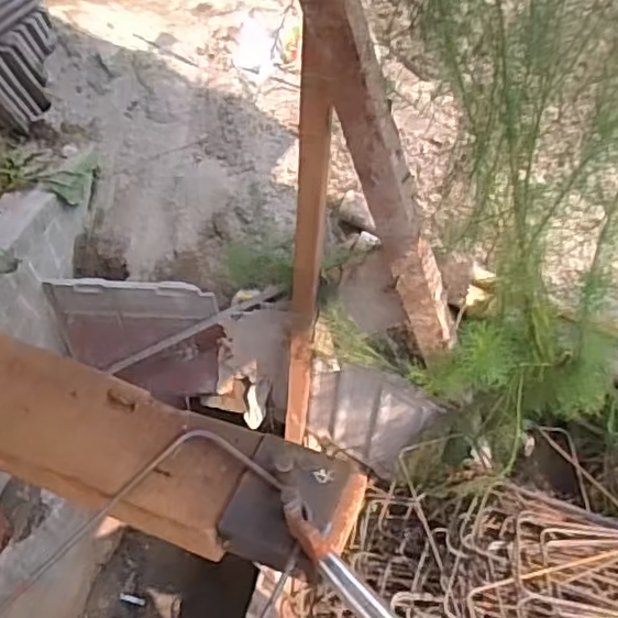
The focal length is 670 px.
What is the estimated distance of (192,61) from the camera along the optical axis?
1708 millimetres

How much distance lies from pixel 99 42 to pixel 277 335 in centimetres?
89.8

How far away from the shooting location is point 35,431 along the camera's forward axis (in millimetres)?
649

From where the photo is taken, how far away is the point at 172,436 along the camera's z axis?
0.64 meters

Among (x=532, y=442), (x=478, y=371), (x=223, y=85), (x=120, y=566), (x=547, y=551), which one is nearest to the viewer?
(x=478, y=371)

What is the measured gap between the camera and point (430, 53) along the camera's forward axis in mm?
846

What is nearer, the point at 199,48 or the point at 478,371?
the point at 478,371

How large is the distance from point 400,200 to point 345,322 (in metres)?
0.38

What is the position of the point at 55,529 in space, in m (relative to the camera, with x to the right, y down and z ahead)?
(-0.594, 0.517, 1.603)

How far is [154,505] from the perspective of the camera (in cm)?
58.8

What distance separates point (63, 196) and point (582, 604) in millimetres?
1334

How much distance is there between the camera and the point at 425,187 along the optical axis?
141.4 cm

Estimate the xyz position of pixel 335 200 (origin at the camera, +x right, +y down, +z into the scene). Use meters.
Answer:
(0.057, -0.230, 1.429)

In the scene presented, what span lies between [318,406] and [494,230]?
2.276 ft

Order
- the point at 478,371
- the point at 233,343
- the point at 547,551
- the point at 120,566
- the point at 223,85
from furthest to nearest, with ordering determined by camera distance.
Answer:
the point at 120,566
the point at 223,85
the point at 233,343
the point at 547,551
the point at 478,371

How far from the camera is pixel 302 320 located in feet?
3.96

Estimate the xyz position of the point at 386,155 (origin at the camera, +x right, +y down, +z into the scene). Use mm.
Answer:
(97, -192, 840)

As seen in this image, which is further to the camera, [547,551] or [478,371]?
[547,551]

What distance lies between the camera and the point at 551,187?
78.3cm

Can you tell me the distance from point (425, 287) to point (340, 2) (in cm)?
44.1

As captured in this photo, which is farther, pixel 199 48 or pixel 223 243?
pixel 199 48

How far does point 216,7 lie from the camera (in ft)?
6.22

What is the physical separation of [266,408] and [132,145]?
0.72 meters
